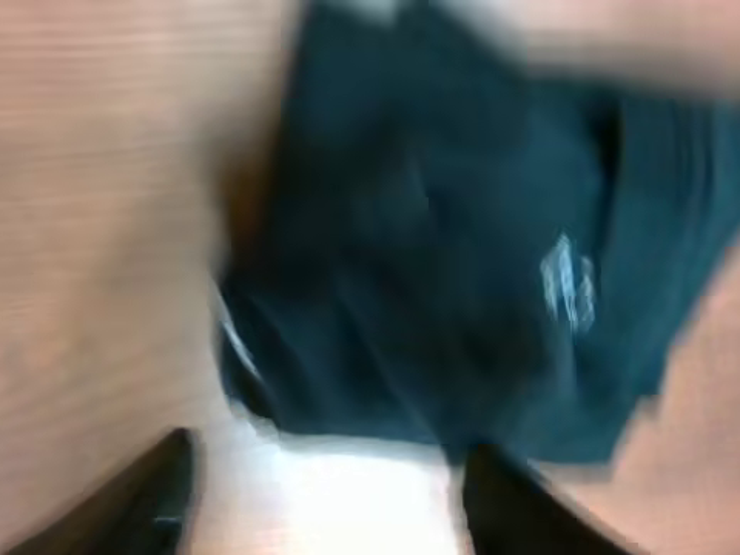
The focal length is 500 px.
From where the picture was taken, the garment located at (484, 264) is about 7in away.
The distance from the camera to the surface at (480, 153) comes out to 7in.
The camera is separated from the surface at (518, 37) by 7in.
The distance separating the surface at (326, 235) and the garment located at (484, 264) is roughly 2in.
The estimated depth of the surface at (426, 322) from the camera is 7in.
